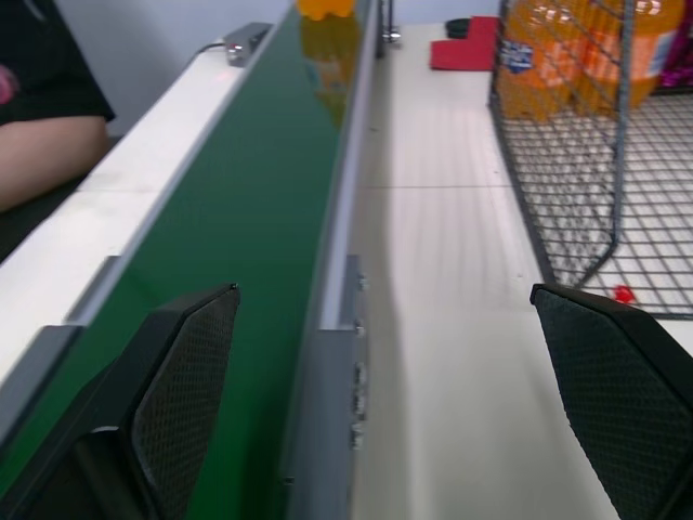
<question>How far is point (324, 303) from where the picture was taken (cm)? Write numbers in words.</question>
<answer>fifteen centimetres</answer>
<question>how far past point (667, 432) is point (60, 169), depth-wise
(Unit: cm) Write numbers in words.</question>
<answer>forty-three centimetres</answer>
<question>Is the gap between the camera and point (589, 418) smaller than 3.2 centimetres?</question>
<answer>no</answer>
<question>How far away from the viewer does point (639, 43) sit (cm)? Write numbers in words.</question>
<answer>thirty-one centimetres</answer>
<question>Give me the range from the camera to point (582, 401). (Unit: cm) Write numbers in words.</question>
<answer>eight centimetres</answer>
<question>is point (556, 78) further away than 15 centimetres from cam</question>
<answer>yes</answer>
